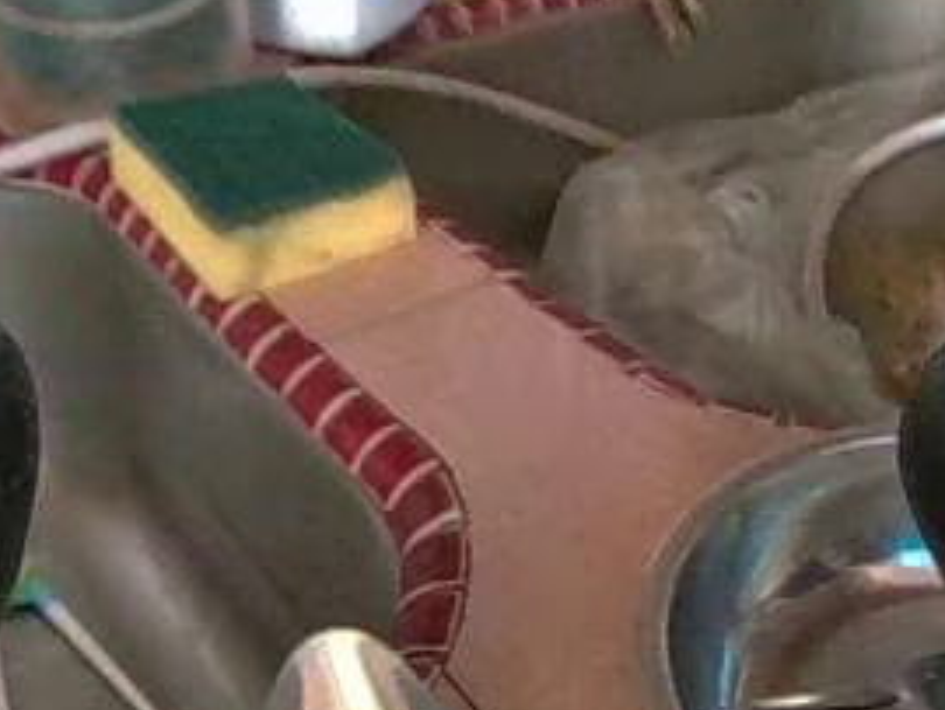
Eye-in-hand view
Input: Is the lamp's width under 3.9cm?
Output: can't see any lamp
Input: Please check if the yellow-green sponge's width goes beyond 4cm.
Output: yes
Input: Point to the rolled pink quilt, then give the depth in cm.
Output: rolled pink quilt not found
